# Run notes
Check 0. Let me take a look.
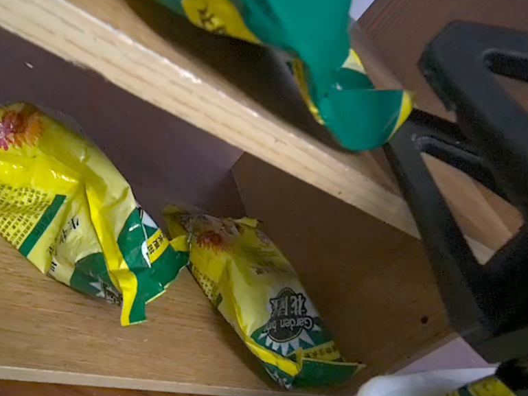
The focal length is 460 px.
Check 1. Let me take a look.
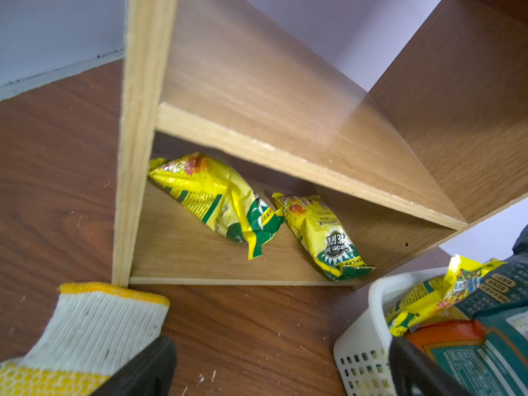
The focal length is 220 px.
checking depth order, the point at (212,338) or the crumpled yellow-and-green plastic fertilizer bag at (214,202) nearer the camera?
point at (212,338)
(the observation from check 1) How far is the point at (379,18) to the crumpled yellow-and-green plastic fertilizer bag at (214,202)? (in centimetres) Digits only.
43
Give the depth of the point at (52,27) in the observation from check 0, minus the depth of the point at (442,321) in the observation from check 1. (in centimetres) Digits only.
-15
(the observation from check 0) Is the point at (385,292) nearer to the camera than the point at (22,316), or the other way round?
point at (22,316)
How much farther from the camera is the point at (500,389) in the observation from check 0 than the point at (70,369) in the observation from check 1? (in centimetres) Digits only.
9
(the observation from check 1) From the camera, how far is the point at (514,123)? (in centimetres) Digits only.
21
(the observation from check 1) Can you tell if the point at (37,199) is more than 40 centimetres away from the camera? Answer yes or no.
no
